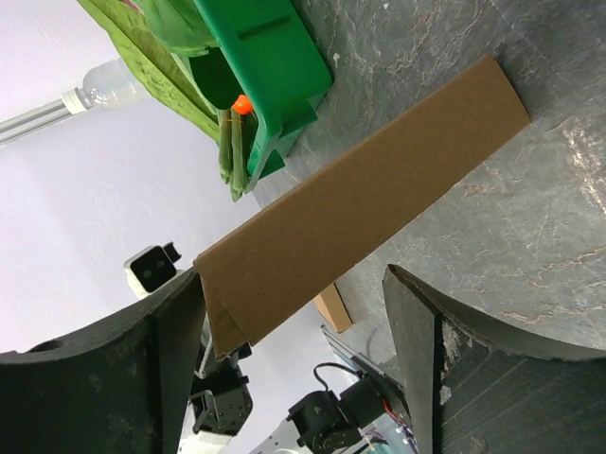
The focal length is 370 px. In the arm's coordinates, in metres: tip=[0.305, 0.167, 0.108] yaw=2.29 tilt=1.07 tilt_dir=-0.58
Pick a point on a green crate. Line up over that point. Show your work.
Green crate: pixel (276, 63)
Spot straight below the gripper: (483, 168)
Gap right in the image ~ -0.134 m
Gap up in the image ~ -0.022 m, after correcting for the viewing angle (in raw pixels, the point is above the landing spot)
Image right, in the arm's axes = (cos(yaw), sin(yaw)) = (cos(2.29), sin(2.29)) = (-0.659, 0.752)
Image up, in the arm's axes = (-sin(yaw), cos(yaw)) = (-0.752, -0.659)
Move = gap right * image right + gap up * image up = -0.134 * (-0.659, 0.752) + (-0.022) * (-0.752, -0.659) = (0.105, -0.086) m
New position = tip + move = (0.305, 0.167) + (0.105, -0.086) = (0.410, 0.081) m
Length of the move = sqrt(0.105**2 + (-0.086)**2) = 0.136 m
Already lined up (within 0.02 m)? 0.136 >= 0.02, so no
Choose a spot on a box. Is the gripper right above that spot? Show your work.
Box: pixel (270, 267)
Spot straight below the gripper: (483, 168)
Gap right in the image ~ 0.004 m
Gap up in the image ~ 0.030 m, after correcting for the viewing angle (in raw pixels, the point is below the landing spot)
Image right, in the arm's axes = (cos(yaw), sin(yaw)) = (cos(2.29), sin(2.29)) = (-0.659, 0.752)
Image up, in the arm's axes = (-sin(yaw), cos(yaw)) = (-0.752, -0.659)
Move = gap right * image right + gap up * image up = 0.004 * (-0.659, 0.752) + 0.030 * (-0.752, -0.659) = (-0.025, -0.017) m
New position = tip + move = (0.305, 0.167) + (-0.025, -0.017) = (0.280, 0.150) m
Length of the move = sqrt((-0.025)**2 + (-0.017)**2) = 0.030 m
Lined up (within 0.02 m)? 0.030 >= 0.02, so no
